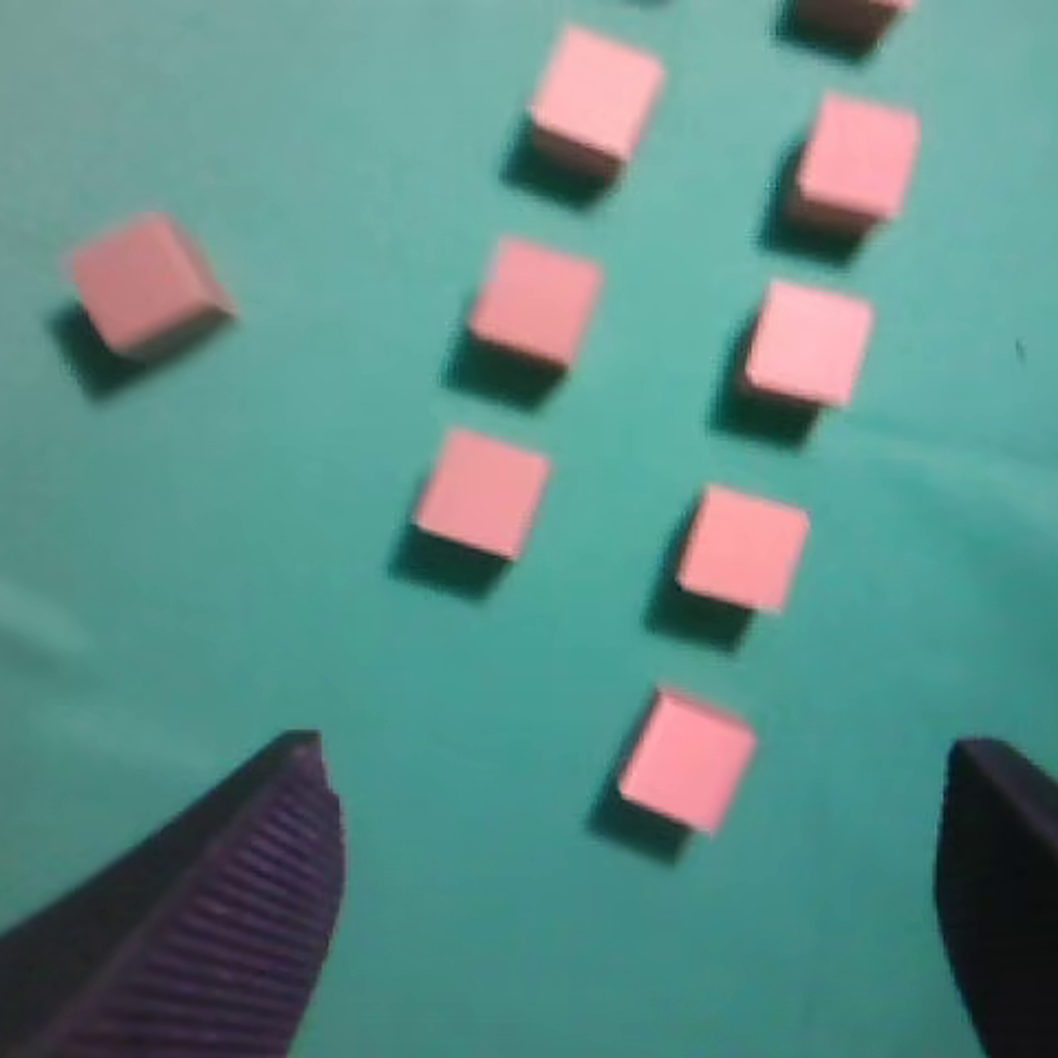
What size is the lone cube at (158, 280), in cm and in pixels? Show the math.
Real size: about 3.6 cm
Endpoints: (91, 323), (201, 254)
Size in pixels = sqrt((201 - 91)^2 + (323 - 254)^2) = 130 px
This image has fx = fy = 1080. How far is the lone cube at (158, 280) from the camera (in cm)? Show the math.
Distance from the camera = focal length * real size / size in pixels = 1080 * 3.6 / 130 = 29.9 cm
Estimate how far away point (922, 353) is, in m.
0.346
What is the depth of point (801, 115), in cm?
34.6
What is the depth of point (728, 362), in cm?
33.9
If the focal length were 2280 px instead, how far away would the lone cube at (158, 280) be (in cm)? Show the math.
Distance from the camera = focal length * real size / size in pixels = 2280 * 3.6 / 130 = 63.1 cm
